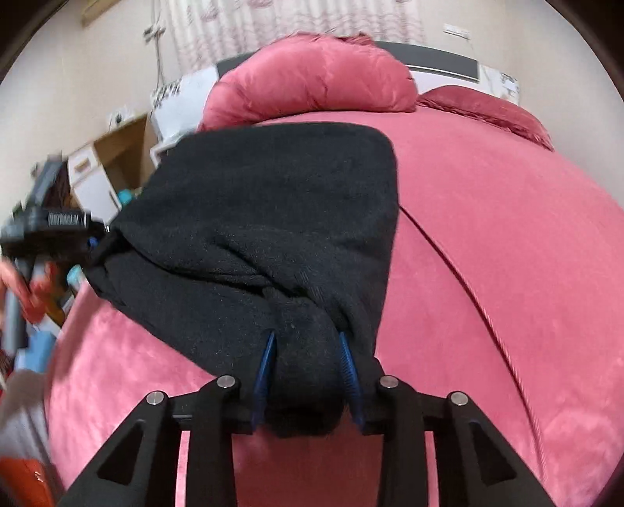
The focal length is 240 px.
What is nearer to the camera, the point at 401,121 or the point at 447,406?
the point at 447,406

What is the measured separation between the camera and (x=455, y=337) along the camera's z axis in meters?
0.15

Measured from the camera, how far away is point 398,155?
375 mm

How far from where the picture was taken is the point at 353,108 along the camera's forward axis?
0.69m

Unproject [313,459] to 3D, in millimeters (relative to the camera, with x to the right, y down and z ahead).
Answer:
(4, 117, 113)

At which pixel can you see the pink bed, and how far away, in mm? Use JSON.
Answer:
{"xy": [507, 253], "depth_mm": 190}

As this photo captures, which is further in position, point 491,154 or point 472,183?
point 491,154

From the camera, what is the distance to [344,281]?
0.14 metres

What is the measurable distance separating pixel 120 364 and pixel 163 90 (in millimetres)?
1762

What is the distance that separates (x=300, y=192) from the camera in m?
0.19

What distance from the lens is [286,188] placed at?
19.1 cm

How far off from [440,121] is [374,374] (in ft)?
2.73

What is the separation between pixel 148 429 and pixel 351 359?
7.9 centimetres

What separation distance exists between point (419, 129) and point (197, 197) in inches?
23.34

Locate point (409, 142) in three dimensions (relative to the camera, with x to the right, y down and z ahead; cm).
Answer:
(22.2, -27.5, 42.9)

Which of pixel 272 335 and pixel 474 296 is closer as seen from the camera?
pixel 272 335

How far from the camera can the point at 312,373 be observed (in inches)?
3.99

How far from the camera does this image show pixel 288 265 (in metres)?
0.14
